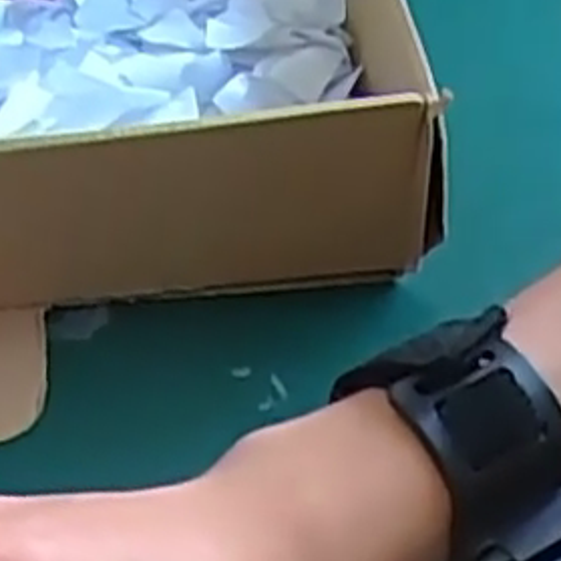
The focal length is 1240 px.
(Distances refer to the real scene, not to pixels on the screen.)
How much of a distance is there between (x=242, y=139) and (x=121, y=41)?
0.15 meters

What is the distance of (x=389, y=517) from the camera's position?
278 millimetres

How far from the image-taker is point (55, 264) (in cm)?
39.2

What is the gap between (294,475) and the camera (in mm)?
282

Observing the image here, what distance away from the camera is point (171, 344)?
407mm

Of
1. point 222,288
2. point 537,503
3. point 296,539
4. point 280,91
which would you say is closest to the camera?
point 296,539

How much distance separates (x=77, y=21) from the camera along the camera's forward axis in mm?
508

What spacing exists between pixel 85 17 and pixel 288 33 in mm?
91

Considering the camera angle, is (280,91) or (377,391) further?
(280,91)

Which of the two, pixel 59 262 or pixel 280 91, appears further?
pixel 280 91

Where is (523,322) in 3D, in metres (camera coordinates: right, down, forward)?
(0.062, 0.011, 0.332)

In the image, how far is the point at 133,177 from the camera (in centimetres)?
36.9

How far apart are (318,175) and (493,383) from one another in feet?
0.35

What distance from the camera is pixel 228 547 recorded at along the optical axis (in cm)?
26.2

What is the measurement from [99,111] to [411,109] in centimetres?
13.3

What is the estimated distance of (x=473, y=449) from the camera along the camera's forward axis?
291 mm

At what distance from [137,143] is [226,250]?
0.179ft

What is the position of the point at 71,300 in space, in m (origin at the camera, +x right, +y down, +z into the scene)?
(-0.069, 0.007, 0.406)

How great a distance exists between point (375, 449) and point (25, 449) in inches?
5.19

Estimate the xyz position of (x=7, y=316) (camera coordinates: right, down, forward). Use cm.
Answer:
(-9.1, 1.2, 40.9)

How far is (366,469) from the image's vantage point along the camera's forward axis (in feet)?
0.93

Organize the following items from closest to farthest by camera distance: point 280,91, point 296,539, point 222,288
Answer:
point 296,539 → point 222,288 → point 280,91

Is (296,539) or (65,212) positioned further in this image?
(65,212)
